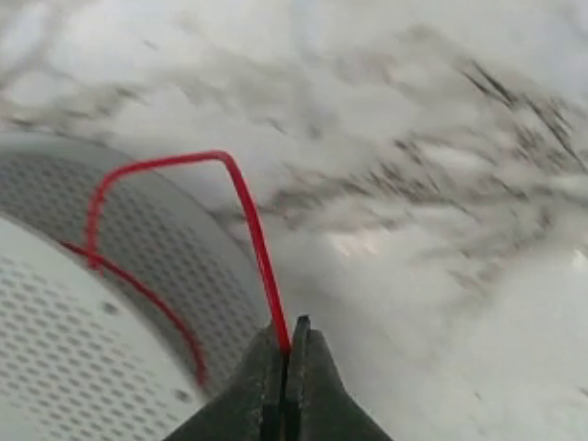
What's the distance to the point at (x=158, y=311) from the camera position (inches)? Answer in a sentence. The distance between the lens and the point at (x=158, y=311) is 10.8 inches.
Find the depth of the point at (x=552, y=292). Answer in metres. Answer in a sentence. The z-distance from the camera to the point at (x=552, y=292) is 0.231 metres.
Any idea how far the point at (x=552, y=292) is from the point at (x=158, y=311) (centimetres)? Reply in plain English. Straight-line distance, the point at (x=552, y=292) to the point at (x=158, y=311): 13.7 centimetres.
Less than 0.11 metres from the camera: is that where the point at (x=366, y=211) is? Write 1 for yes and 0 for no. 0
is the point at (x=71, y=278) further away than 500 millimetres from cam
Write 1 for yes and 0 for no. 0
